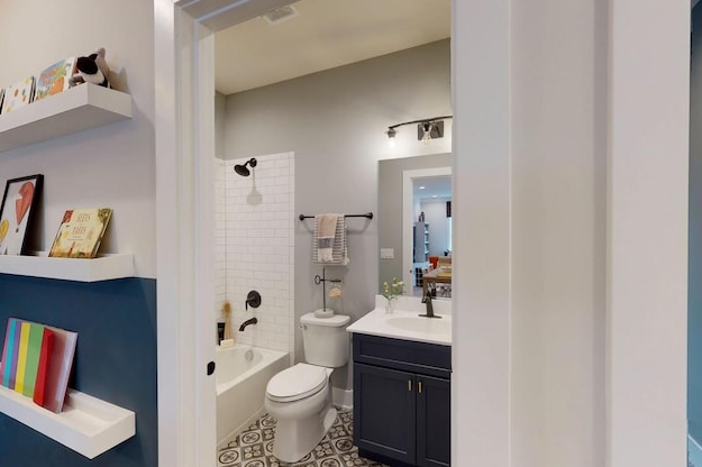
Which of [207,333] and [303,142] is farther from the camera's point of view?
[303,142]

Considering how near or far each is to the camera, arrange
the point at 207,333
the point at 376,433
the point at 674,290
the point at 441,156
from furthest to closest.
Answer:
the point at 441,156 > the point at 376,433 > the point at 207,333 > the point at 674,290

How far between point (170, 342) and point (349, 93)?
2.07m

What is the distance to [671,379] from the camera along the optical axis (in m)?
0.44

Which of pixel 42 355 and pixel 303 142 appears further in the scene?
pixel 303 142

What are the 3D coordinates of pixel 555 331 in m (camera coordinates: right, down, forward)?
(0.34, 0.17, 0.53)

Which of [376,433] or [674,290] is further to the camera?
[376,433]

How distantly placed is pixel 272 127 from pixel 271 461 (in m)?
2.41

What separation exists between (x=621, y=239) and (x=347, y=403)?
2380 mm

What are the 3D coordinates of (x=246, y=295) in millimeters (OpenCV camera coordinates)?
(-917, 548, 2778)

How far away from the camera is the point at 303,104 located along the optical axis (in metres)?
2.55

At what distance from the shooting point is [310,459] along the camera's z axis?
190 cm

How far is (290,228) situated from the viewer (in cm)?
261

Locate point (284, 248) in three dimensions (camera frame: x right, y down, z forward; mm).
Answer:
(-551, 126, 2630)

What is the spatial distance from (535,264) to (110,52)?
1.43m

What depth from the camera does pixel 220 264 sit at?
2.83 m

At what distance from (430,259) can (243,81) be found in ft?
6.84

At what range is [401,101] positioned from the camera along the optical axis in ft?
7.31

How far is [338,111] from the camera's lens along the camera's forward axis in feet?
7.96

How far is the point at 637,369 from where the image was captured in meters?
0.46

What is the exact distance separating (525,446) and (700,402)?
205cm

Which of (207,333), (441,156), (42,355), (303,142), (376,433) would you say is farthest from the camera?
(303,142)

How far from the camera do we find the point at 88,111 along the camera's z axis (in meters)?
0.98
